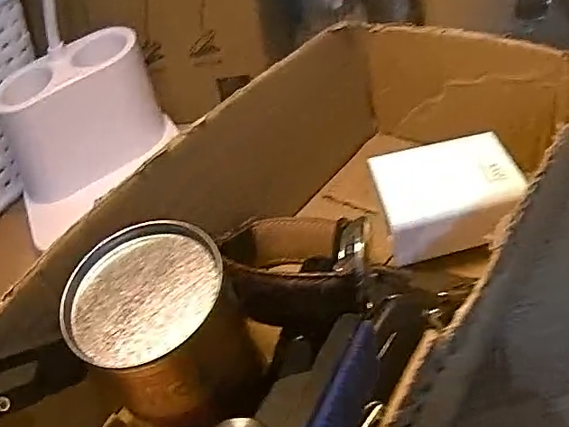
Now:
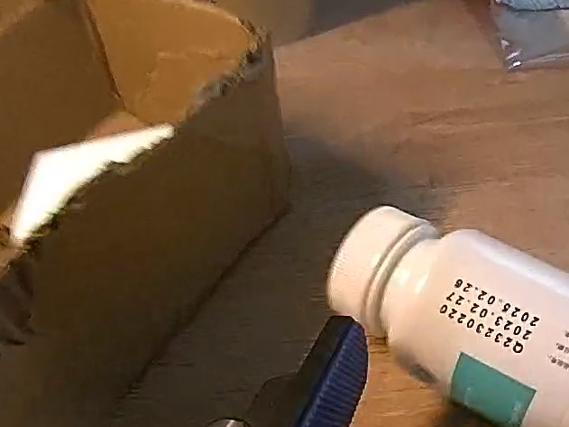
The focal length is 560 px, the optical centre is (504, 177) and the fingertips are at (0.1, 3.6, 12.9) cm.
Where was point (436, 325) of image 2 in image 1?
out of view
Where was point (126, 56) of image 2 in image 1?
[401, 84]
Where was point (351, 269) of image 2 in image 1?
out of view
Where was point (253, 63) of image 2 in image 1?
out of view
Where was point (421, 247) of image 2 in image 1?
out of view
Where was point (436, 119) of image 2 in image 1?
out of view
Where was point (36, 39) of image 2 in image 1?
[326, 65]
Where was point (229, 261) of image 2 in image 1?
[547, 233]
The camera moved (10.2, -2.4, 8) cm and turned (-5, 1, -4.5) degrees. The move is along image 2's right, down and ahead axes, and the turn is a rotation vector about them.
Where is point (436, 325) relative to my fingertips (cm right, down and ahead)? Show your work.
Same point in image 1: out of view, so can't triangulate
Depth by eye ≈ 12.2 cm
Right of the camera = (x - centre x) · depth / focal length = (436 - 504) · 12.2 / 560 = -1.5 cm
Down from the camera = (y - centre y) · depth / focal length = (325 - 177) · 12.2 / 560 = 3.2 cm
Offset = (right, down, depth) - fingertips = (-1.5, 3.2, 12.2) - (0.1, 3.6, 12.9) = (-1.6, -0.4, -0.7) cm
If I closed now, would that point be between the fingertips? yes
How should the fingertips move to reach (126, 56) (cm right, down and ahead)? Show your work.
Same point in image 1: (401, 84)
Lens distortion: too large to triangulate
Depth by eye ≈ 18.3 cm
Right of the camera ≈ -15.2 cm
Down from the camera ≈ -4.9 cm
Offset = (right, down, depth) - fingertips = (-15.2, -4.9, 18.3) - (0.1, 3.6, 12.9) = (-15.3, -8.5, 5.4) cm
If I closed now, would that point be between the fingertips? no
